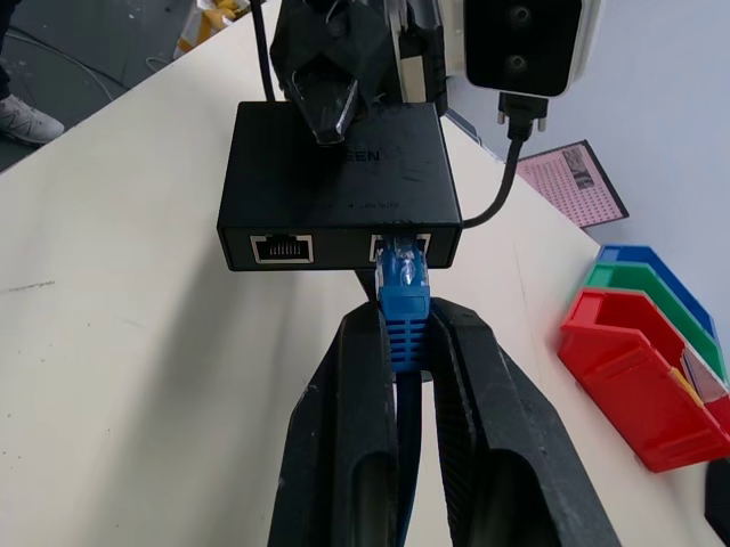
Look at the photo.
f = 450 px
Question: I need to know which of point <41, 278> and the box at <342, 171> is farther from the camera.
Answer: point <41, 278>

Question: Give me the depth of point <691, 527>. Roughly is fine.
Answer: 412 mm

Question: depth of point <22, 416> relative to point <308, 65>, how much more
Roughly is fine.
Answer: 37 mm

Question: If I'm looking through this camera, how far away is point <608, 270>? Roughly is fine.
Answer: 583 mm

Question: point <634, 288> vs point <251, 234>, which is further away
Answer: point <634, 288>

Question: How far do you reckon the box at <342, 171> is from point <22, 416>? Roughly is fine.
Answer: 141 mm

